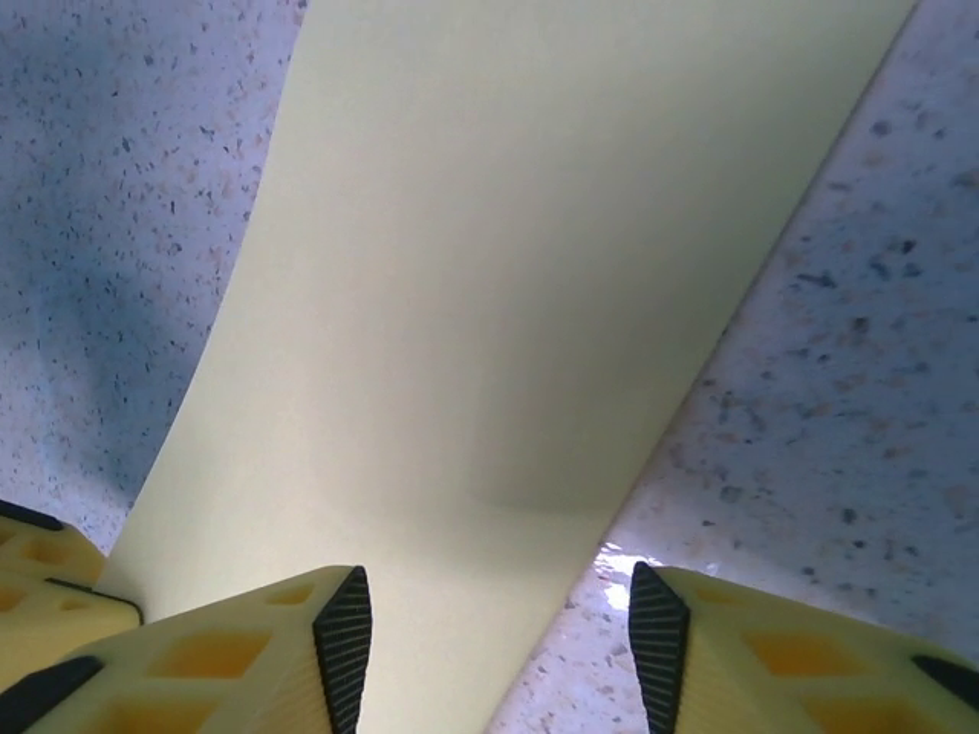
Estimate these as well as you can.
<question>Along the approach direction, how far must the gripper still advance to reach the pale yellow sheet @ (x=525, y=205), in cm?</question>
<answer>5.1 cm.</answer>
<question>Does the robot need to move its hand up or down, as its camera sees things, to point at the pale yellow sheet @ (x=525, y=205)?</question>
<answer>Up.</answer>
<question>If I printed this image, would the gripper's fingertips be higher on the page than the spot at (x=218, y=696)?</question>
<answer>Yes.</answer>
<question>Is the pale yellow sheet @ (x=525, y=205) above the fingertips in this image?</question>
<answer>Yes.</answer>
